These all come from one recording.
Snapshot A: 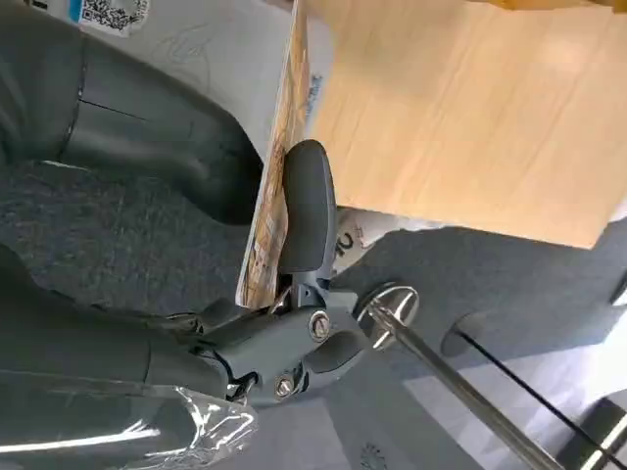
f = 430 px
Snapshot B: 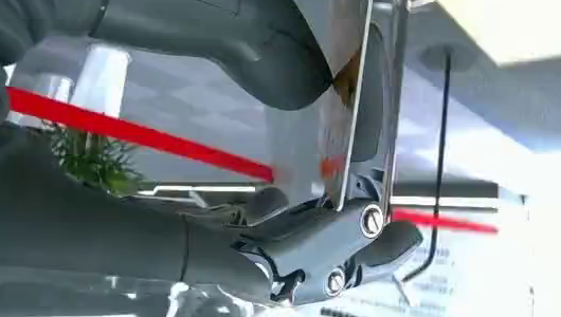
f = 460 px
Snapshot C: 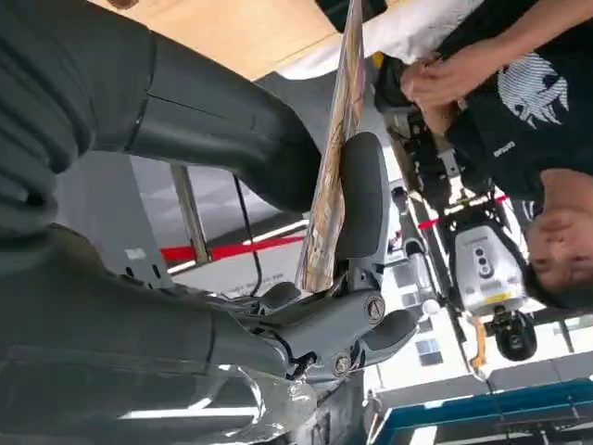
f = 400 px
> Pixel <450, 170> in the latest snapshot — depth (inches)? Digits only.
76.9
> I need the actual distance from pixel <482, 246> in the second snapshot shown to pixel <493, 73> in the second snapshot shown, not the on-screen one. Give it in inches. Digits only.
133.9
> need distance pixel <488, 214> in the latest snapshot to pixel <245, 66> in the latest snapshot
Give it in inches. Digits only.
63.2
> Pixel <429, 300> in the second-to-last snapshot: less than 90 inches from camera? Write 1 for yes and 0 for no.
0
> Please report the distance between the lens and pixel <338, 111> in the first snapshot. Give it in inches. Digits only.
10.2
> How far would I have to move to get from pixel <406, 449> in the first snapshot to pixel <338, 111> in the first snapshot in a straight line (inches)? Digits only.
41.4
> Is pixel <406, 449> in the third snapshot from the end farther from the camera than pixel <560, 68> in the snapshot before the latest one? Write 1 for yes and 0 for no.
0
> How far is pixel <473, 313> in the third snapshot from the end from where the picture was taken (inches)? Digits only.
91.9
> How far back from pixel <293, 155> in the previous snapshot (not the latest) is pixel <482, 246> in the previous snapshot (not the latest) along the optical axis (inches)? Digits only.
156.9
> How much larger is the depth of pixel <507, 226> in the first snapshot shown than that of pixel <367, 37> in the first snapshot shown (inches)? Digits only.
7.7
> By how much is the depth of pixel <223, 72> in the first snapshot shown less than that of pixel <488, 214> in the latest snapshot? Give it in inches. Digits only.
66.2
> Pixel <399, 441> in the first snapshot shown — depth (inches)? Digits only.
43.2
